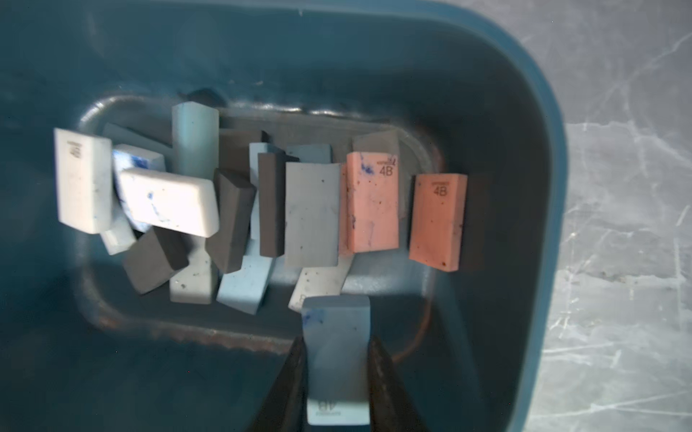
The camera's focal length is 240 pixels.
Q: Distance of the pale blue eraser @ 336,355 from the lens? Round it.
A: Estimated at 9 cm.
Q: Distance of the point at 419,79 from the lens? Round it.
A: Estimated at 10 cm.
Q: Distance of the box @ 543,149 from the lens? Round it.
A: Estimated at 7 cm.
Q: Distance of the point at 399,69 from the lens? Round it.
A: Estimated at 10 cm.
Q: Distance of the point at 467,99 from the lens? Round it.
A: Estimated at 9 cm.
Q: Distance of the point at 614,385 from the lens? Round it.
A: Estimated at 14 cm.
